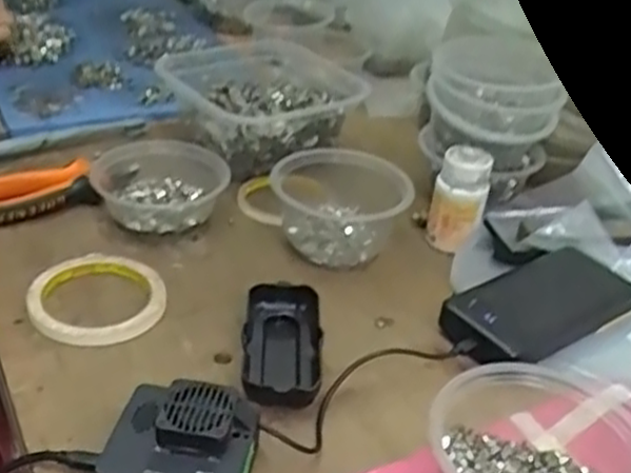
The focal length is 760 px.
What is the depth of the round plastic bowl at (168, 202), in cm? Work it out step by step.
Opposite edges: (88, 175), (231, 175)
Actual size ~ 12.5 cm
Apparent size = 231 - 88 = 143 px
Distance = focal length * actual size / apparent size = 760 * 12.5 / 143 = 66.4 cm
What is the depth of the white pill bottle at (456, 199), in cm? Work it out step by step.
Opposite edges: (474, 147), (444, 252)
Actual size ~ 9.2 cm
Apparent size = sqrt((474 - 444)**2 + (252 - 147)**2) = 109 px
Distance = focal length * actual size / apparent size = 760 * 9.2 / 109 = 64.1 cm
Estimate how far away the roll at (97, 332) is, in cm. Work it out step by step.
Opposite edges: (25, 299), (166, 299)
Actual size ~ 10.5 cm
Apparent size = 166 - 25 = 141 px
Distance = focal length * actual size / apparent size = 760 * 10.5 / 141 = 56.6 cm
